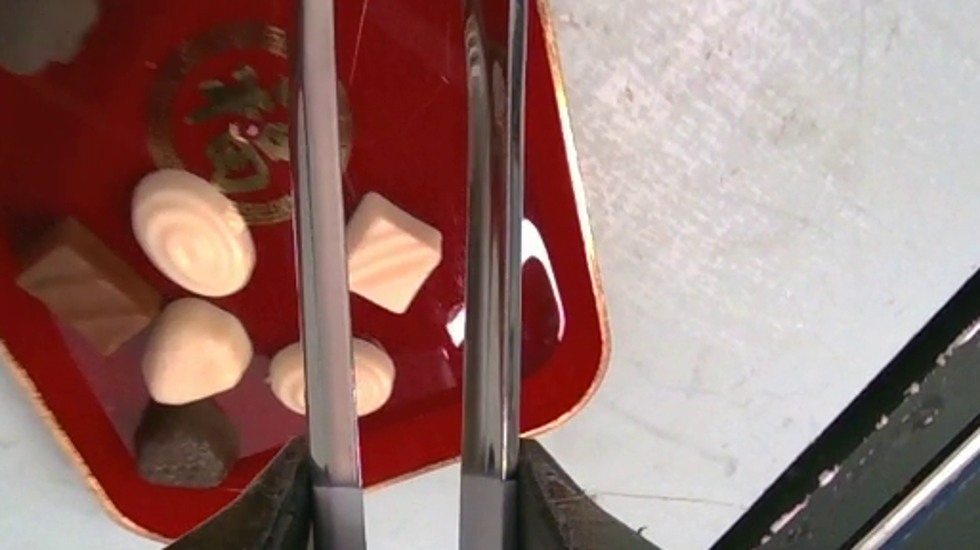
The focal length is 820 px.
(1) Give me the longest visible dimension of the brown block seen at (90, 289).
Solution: 3.4 cm
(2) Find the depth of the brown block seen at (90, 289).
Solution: 22.5 cm
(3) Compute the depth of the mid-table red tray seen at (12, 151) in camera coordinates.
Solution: 21.6 cm
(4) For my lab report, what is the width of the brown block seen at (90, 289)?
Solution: 2.3 cm
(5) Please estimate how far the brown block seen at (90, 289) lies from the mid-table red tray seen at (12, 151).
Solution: 4.1 cm
